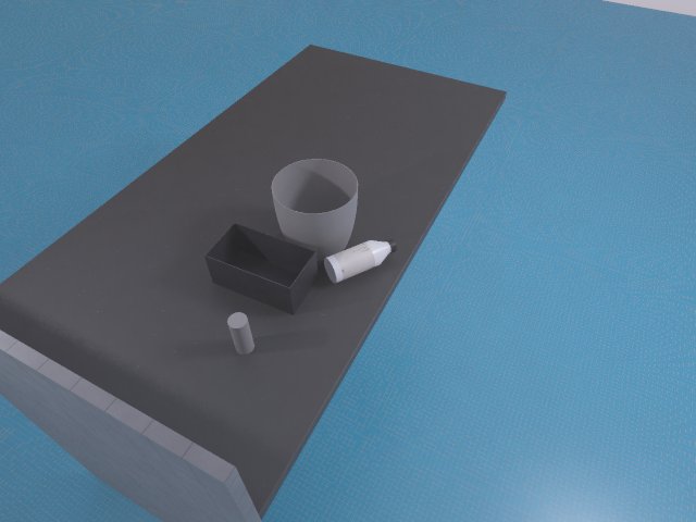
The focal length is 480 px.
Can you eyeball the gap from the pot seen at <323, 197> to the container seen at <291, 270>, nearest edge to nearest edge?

Approx. 0.021 m

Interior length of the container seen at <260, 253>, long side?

Approx. 0.193 m

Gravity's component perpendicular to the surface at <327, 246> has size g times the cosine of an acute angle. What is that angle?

Approx. 80°

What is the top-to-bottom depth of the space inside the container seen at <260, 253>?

Approx. 0.084 m

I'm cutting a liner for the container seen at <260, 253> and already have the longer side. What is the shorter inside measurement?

Approx. 0.103 m

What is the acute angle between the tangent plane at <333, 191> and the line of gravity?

Approx. 7°

